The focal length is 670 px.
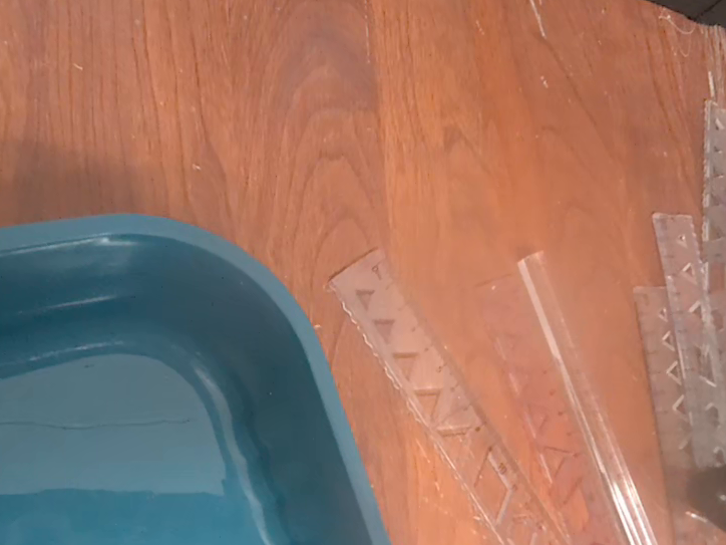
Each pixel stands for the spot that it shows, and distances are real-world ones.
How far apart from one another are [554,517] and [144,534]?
174mm

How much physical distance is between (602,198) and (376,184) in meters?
0.13

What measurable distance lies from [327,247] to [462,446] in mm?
97

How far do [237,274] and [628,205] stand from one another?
0.824 ft

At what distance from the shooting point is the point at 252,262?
0.637 feet

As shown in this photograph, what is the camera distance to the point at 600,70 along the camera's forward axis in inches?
15.28

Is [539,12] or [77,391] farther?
[539,12]

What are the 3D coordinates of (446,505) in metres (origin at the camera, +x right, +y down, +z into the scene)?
(0.035, 0.092, 0.270)

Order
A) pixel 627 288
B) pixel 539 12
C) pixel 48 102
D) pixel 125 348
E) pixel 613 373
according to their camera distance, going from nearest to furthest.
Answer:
pixel 125 348 < pixel 48 102 < pixel 613 373 < pixel 627 288 < pixel 539 12

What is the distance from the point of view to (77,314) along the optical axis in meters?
0.22

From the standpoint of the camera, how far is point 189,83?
0.28 m

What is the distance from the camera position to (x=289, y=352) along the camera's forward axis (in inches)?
7.94

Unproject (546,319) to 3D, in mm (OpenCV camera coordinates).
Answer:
(89, 23, 320)

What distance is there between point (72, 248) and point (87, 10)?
129 mm

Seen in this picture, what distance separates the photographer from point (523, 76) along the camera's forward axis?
0.36 m

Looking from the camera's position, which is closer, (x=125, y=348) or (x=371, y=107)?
(x=125, y=348)

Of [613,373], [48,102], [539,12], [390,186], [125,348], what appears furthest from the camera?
[539,12]

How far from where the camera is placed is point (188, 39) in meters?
0.29

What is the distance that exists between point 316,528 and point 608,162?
254 mm

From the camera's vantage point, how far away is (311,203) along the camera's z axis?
288 millimetres

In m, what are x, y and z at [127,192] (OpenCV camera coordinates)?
(-0.085, -0.025, 0.258)

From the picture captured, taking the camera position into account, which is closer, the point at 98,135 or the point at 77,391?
the point at 77,391

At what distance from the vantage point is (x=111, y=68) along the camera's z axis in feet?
0.89
